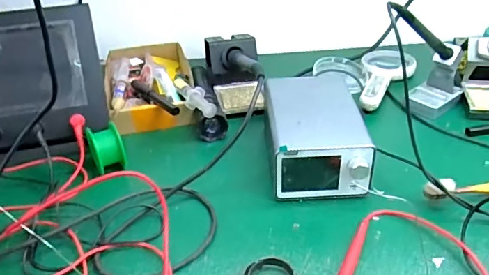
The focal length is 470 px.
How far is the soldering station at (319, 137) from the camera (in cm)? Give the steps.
Edge pixels: (319, 76), (319, 197)
Real size: about 13.6 cm
Apparent size = 197 - 76 = 121 px
Depth = focal length * real size / apparent size = 470 * 13.6 / 121 = 52.8 cm
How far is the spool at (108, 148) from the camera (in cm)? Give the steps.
Edge pixels: (109, 121), (123, 169)
Real size: about 5.5 cm
Apparent size = sqrt((123 - 109)^2 + (169 - 121)^2) = 50 px
Depth = focal length * real size / apparent size = 470 * 5.5 / 50 = 51.7 cm
